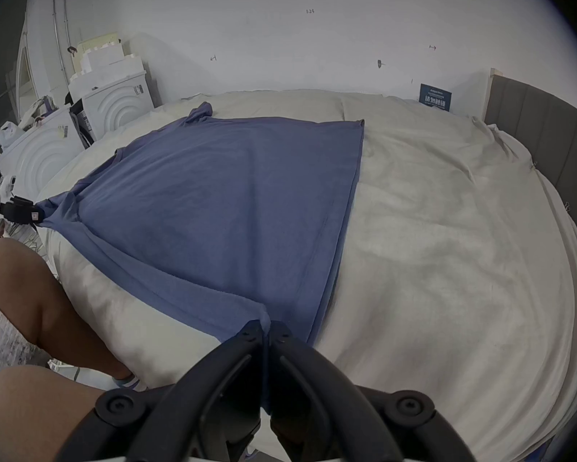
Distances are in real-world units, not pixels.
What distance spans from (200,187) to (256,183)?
8.2 cm

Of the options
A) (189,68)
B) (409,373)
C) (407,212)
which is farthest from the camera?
(189,68)

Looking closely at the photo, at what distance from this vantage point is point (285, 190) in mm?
248

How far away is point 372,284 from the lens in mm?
165

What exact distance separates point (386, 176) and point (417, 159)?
10.1 cm

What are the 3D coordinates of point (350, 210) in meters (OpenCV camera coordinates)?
(0.069, -0.023, 0.223)

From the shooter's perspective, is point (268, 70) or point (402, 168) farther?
point (268, 70)

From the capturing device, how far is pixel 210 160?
1.012 feet

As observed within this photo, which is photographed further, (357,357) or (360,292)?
(360,292)

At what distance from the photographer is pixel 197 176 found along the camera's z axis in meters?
0.283

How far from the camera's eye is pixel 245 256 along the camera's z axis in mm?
186

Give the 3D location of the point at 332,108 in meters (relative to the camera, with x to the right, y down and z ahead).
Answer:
(0.133, -0.352, 0.523)

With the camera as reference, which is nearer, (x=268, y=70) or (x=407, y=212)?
(x=407, y=212)

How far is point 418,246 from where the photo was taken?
0.615ft

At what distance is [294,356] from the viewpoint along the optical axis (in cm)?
7.1

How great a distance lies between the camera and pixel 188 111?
70.9 cm

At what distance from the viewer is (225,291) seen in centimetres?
16.2

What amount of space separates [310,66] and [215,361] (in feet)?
4.018

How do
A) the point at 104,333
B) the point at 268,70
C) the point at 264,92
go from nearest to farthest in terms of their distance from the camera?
the point at 104,333
the point at 264,92
the point at 268,70

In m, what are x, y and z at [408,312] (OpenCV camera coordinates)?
(0.101, 0.066, 0.144)

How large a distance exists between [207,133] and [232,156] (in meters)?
0.157

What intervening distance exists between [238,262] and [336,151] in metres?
0.237

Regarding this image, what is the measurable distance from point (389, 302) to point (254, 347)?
0.411ft
